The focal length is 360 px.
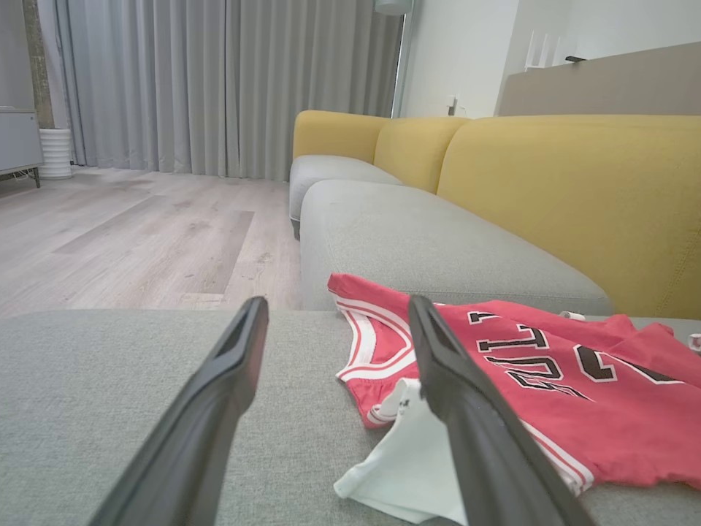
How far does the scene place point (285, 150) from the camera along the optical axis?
11.284 ft

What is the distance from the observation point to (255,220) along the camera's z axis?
2.062 metres

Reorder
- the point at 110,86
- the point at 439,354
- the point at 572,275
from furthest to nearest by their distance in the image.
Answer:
1. the point at 110,86
2. the point at 572,275
3. the point at 439,354

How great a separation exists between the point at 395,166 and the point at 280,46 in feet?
6.094

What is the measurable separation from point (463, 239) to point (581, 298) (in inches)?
9.76

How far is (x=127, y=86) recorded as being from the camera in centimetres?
303.3

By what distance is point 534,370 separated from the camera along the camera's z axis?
0.307m

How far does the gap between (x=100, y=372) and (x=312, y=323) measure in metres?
0.192

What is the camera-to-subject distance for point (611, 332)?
0.347 metres

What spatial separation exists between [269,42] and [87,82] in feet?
5.301

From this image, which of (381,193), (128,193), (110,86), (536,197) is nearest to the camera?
(536,197)

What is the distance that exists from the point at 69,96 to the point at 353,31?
8.352ft

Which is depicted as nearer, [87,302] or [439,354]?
[439,354]

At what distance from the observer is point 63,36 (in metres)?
2.829

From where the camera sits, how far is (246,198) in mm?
2597

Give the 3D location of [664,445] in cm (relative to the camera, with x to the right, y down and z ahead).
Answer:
(21.4, 12.4, 23.6)

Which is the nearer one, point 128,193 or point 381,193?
point 381,193

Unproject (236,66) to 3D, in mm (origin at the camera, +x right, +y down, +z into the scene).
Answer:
(-1002, -1723, 3139)

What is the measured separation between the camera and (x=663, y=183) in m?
0.669

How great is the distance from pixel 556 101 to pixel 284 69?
2526mm

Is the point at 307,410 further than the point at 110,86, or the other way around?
the point at 110,86

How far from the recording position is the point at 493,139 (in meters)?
1.262

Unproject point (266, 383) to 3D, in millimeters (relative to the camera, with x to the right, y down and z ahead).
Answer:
(-65, 93, 270)
